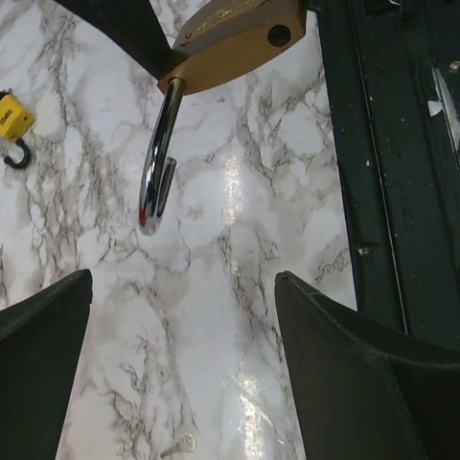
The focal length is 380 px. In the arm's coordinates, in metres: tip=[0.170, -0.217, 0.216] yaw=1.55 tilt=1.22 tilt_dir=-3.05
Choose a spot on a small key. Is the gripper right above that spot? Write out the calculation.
Small key: pixel (182, 443)
Going straight down, the gripper lands at: (262, 325)
Error right in the picture ≈ -0.074 m
Error up in the picture ≈ -0.097 m
Picture right, in the arm's axes = (cos(yaw), sin(yaw)) = (cos(1.55), sin(1.55)) = (0.021, 1.000)
Picture up, in the arm's axes = (-sin(yaw), cos(yaw)) = (-1.000, 0.021)
Move = error right × picture right + error up × picture up = -0.074 × (0.021, 1.000) + (-0.097) × (-1.000, 0.021) = (0.095, -0.076) m
New position = tip + move = (0.170, -0.217) + (0.095, -0.076) = (0.265, -0.293) m
Distance to move = √(0.095² + (-0.076)²) = 0.122 m
Lined up (within 0.02 m)? 0.122 ≥ 0.02, so no
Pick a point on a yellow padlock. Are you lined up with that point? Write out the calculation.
Yellow padlock: pixel (10, 117)
Going straight down, the gripper lands at: (262, 325)
Error right in the picture ≈ -0.282 m
Error up in the picture ≈ 0.251 m
Picture right, in the arm's axes = (cos(yaw), sin(yaw)) = (cos(1.55), sin(1.55)) = (0.021, 1.000)
Picture up, in the arm's axes = (-sin(yaw), cos(yaw)) = (-1.000, 0.021)
Move = error right × picture right + error up × picture up = -0.282 × (0.021, 1.000) + 0.251 × (-1.000, 0.021) = (-0.257, -0.277) m
New position = tip + move = (0.170, -0.217) + (-0.257, -0.277) = (-0.087, -0.494) m
Distance to move = √((-0.257)² + (-0.277)²) = 0.378 m
Lined up (within 0.02 m)? 0.378 ≥ 0.02, so no
